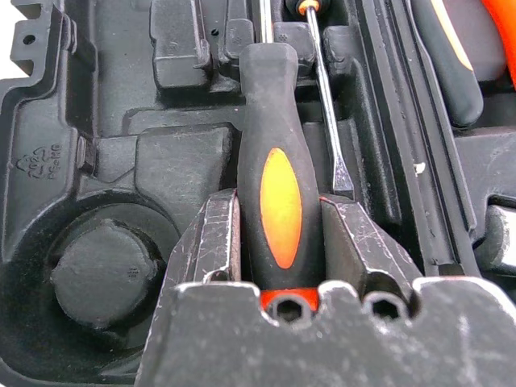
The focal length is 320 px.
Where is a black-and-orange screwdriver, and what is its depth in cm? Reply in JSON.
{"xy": [279, 202], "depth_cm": 8.4}
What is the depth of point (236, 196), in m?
0.092
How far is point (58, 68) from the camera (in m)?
0.120
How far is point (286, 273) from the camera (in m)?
0.079
